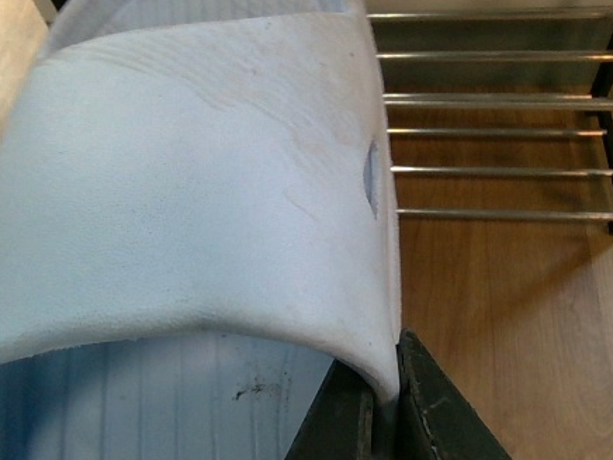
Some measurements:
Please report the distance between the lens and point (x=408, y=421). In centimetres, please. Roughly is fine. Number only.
8
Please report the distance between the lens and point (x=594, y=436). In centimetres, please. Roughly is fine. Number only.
49
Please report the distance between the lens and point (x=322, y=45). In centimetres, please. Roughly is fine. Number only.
11
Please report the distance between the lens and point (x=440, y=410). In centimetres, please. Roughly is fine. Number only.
7
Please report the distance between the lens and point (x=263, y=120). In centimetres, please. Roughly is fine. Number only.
9
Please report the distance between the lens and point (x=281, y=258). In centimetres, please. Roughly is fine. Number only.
8
